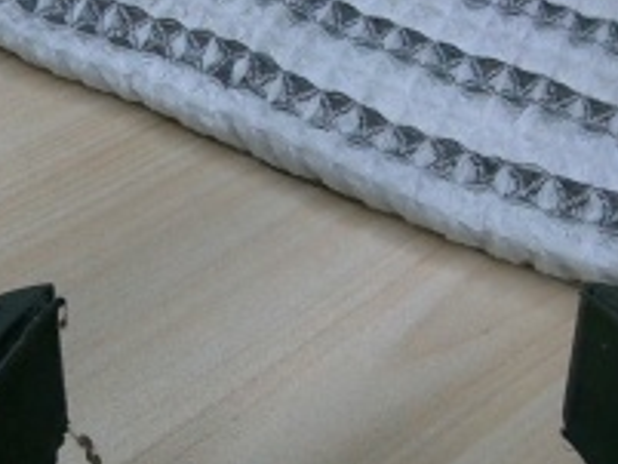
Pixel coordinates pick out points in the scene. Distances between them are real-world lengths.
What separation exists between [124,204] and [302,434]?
2.64 inches

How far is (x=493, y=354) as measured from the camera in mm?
140

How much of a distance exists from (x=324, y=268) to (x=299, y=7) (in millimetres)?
86

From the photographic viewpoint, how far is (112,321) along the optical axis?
0.445 ft

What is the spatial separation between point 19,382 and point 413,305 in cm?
8.8

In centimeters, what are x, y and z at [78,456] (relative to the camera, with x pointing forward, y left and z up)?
(11.9, 4.3, -4.2)

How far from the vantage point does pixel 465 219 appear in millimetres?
155

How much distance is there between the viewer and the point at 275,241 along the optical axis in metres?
0.15

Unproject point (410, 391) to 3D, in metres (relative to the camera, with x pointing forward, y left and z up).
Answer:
(0.133, -0.020, -0.032)

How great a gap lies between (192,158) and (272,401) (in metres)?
0.06

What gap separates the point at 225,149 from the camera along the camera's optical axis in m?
0.17

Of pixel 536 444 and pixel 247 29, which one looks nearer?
pixel 536 444

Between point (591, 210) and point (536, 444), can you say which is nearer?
point (536, 444)

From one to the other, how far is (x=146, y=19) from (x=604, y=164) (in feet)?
0.41

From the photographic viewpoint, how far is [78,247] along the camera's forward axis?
0.476ft

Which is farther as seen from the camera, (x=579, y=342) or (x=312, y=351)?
(x=312, y=351)

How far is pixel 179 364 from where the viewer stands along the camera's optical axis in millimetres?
132

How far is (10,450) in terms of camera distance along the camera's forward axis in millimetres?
75

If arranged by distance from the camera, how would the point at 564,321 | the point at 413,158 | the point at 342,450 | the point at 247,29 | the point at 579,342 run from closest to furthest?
the point at 579,342 → the point at 342,450 → the point at 564,321 → the point at 413,158 → the point at 247,29

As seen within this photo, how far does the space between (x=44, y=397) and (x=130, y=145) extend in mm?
90

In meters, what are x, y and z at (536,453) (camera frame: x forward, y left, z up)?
(0.129, -0.043, -0.043)

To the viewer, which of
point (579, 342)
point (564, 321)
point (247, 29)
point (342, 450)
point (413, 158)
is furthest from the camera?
point (247, 29)

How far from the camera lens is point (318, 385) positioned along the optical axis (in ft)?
0.43
